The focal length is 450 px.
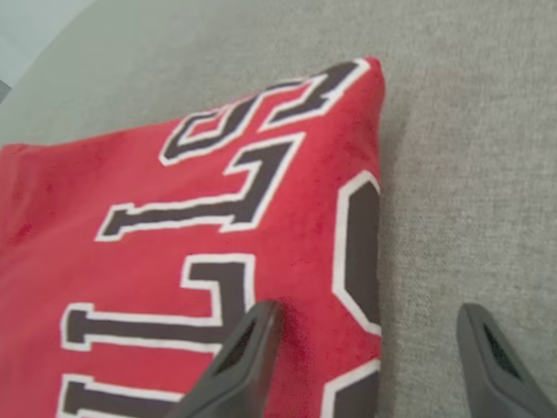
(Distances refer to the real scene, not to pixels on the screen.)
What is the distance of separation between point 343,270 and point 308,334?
18 mm

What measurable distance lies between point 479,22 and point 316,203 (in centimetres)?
9.4

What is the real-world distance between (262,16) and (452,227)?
0.184m

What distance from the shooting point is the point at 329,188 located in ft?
0.388

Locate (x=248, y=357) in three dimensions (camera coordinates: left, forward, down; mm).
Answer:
(6, 88, 29)

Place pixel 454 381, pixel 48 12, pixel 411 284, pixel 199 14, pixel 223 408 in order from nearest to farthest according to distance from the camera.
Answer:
pixel 223 408, pixel 454 381, pixel 411 284, pixel 199 14, pixel 48 12

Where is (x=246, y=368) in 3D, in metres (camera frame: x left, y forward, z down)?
(0.006, 0.085, 0.030)

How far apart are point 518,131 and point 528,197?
0.073 ft

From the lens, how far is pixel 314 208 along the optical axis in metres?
0.117

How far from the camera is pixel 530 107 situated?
123mm

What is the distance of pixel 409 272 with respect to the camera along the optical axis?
0.121 m

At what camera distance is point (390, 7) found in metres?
0.193

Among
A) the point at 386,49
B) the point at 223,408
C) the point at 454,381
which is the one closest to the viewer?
the point at 223,408

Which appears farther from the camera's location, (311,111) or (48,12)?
(48,12)

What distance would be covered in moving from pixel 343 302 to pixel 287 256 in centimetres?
1.8

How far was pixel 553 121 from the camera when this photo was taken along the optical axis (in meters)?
0.116

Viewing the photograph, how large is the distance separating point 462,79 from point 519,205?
0.054 meters

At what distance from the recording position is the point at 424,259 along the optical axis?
12.0cm

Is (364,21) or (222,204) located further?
(364,21)

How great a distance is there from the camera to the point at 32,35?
1.121 metres

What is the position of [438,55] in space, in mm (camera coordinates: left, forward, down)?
(-55, 158, -53)

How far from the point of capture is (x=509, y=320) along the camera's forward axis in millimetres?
97

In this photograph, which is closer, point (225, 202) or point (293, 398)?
point (293, 398)
